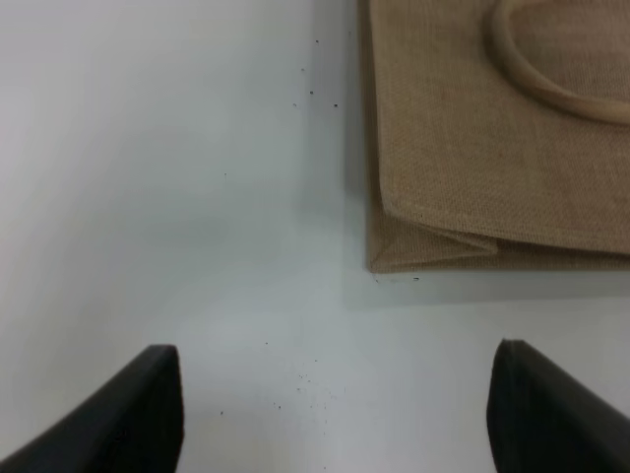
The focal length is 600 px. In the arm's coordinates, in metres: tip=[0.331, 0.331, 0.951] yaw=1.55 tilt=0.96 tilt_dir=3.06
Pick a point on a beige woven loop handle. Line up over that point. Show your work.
Beige woven loop handle: at (589, 107)
Going straight down, the gripper lands: below the picture
Offset right in the picture ≈ 0.206 m
Offset up in the picture ≈ 0.263 m
Picture right, in the arm's axes = (cos(yaw), sin(yaw)) = (cos(1.55), sin(1.55)) = (0.021, 1.000)
Picture up, in the arm's axes = (-sin(yaw), cos(yaw)) = (-1.000, 0.021)
Move = offset right * picture right + offset up * picture up = 0.206 * (0.021, 1.000) + 0.263 * (-1.000, 0.021) = (-0.259, 0.212) m
New position = tip + move = (0.331, 0.331) + (-0.259, 0.212) = (0.072, 0.543) m
Length of the move = sqrt((-0.259)^2 + 0.212^2) = 0.335 m
Lined up before moving (within 0.02 m)? 0.335 >= 0.02, so no
